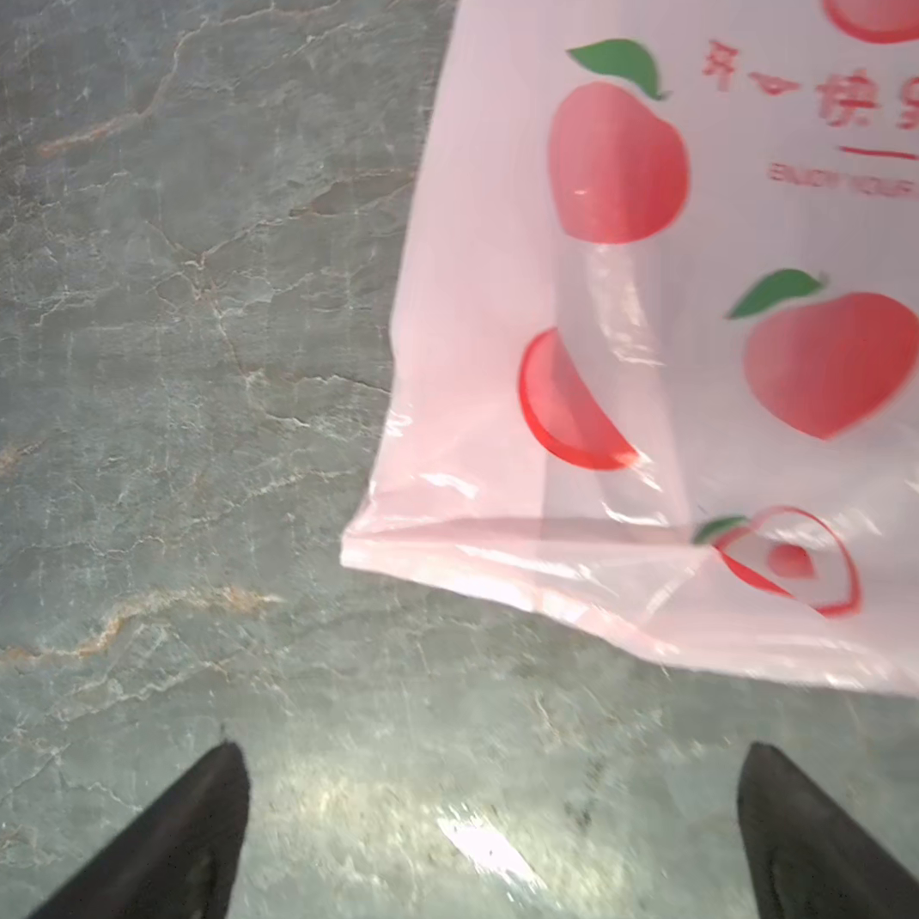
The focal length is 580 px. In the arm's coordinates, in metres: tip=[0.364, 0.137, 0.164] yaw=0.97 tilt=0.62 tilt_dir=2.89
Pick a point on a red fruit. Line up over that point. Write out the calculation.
Red fruit: pixel (616, 151)
Where the gripper would land: (565, 628)
Error right in the image ≈ 0.024 m
Error up in the image ≈ 0.165 m
Image right, in the arm's axes = (cos(yaw), sin(yaw)) = (cos(0.97), sin(0.97)) = (0.565, 0.825)
Image up, in the arm's axes = (-sin(yaw), cos(yaw)) = (-0.825, 0.565)
Move = error right × image right + error up × image up = 0.024 × (0.565, 0.825) + 0.165 × (-0.825, 0.565) = (-0.123, 0.113) m
Target = tip + move = (0.364, 0.137) + (-0.123, 0.113) = (0.241, 0.250) m
Distance to move = √((-0.123)² + 0.113²) = 0.167 m
Lined up before moving (within 0.02 m)? 0.167 ≥ 0.02, so no
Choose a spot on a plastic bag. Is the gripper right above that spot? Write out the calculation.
Plastic bag: pixel (851, 326)
Where the gripper would land: (565, 628)
Error right in the image ≈ 0.104 m
Error up in the image ≈ 0.104 m
Image right, in the arm's axes = (cos(yaw), sin(yaw)) = (cos(0.97), sin(0.97)) = (0.565, 0.825)
Image up, in the arm's axes = (-sin(yaw), cos(yaw)) = (-0.825, 0.565)
Move = error right × image right + error up × image up = 0.104 × (0.565, 0.825) + 0.104 × (-0.825, 0.565) = (-0.027, 0.145) m
Target = tip + move = (0.364, 0.137) + (-0.027, 0.145) = (0.337, 0.282) m
Distance to move = √((-0.027)² + 0.145²) = 0.147 m
Lined up (within 0.02 m)? 0.147 ≥ 0.02, so no
